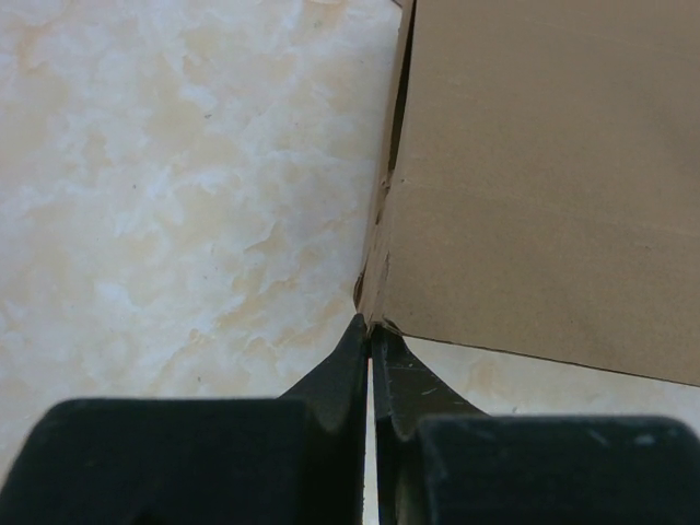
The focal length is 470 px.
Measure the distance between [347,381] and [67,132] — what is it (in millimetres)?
292

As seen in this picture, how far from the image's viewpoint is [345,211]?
0.988 ft

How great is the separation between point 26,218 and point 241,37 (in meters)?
0.176

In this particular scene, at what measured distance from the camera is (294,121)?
31.2 cm

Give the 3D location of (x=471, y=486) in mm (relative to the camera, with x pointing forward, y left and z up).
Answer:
(30, -8, -14)

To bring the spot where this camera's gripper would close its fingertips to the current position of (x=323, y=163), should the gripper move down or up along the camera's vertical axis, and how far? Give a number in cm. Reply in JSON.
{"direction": "up", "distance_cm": 8.3}

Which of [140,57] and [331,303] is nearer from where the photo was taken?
[331,303]

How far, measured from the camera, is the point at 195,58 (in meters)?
0.317

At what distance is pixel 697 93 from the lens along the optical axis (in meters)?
0.299

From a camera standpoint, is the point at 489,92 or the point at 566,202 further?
the point at 489,92

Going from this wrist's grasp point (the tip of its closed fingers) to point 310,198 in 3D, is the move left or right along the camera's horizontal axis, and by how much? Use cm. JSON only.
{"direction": "left", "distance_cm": 3.2}

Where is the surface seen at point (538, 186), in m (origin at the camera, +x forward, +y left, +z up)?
(0.263, -0.107, 0.043)

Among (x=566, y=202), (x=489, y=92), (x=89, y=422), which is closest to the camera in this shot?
(x=89, y=422)

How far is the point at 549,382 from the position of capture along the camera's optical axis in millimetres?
287

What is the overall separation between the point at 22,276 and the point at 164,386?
10.5 centimetres

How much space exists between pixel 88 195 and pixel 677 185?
1.170ft

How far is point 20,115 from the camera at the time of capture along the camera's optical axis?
30.1 centimetres

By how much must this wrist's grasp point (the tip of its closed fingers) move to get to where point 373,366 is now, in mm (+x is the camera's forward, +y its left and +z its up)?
(-46, 2, -3)

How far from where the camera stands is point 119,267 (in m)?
0.285

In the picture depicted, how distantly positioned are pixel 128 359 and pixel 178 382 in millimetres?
32

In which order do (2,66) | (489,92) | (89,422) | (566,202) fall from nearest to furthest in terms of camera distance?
1. (89,422)
2. (566,202)
3. (489,92)
4. (2,66)

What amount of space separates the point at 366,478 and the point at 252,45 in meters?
0.323

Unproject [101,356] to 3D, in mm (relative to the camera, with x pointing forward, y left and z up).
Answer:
(274, 141, -53)

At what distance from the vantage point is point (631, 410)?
0.287 m

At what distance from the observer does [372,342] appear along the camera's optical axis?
11.8 centimetres

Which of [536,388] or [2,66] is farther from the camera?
[2,66]

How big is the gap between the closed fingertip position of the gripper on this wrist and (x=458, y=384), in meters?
0.157
